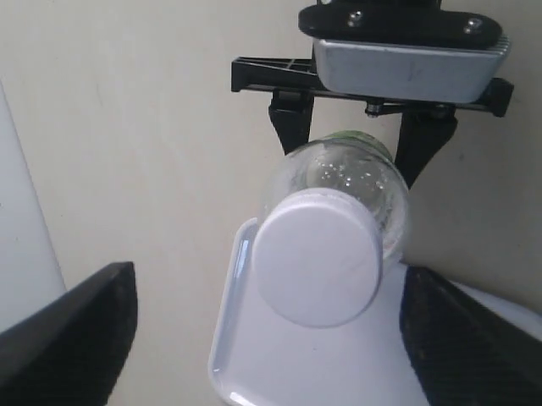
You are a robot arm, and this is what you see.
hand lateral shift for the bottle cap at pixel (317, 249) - right by 0.5in
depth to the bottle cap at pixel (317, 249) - 4.9in
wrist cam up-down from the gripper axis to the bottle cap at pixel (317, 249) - up by 0.4in
